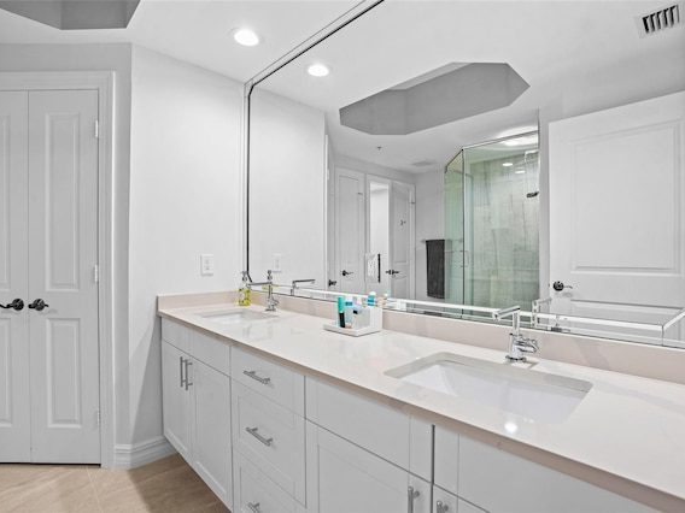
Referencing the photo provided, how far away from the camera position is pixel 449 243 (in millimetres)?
1353

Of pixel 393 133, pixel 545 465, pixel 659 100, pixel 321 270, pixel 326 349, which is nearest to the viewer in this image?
pixel 545 465

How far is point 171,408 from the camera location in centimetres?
205

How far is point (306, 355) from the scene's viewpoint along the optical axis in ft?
4.00

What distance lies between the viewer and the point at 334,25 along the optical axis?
1.89 metres

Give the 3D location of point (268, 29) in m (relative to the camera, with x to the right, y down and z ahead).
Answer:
(-0.37, -1.15, 1.94)

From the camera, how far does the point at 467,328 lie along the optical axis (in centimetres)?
132

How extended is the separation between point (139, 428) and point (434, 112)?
2199 millimetres

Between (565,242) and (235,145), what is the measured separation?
206 cm

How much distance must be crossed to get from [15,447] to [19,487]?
291 mm

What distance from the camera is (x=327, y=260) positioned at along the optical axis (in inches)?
79.1

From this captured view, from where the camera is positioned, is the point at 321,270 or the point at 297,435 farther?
the point at 321,270

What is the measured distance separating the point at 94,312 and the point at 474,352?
196 centimetres

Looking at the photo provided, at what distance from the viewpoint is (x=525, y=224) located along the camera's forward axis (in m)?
1.16

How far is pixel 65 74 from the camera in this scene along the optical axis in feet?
6.78

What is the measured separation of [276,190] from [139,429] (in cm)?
156

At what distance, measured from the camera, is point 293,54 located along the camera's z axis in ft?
7.02

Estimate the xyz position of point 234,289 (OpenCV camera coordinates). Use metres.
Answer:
(-0.69, 0.21, 2.48)

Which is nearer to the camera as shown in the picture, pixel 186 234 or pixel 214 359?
pixel 214 359

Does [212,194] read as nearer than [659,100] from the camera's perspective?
No

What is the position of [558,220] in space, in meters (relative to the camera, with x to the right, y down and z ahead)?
(0.65, -0.11, 1.10)

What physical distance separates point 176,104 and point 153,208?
631 millimetres

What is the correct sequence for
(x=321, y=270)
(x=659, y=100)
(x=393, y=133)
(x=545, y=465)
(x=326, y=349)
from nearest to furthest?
(x=545, y=465)
(x=659, y=100)
(x=326, y=349)
(x=393, y=133)
(x=321, y=270)
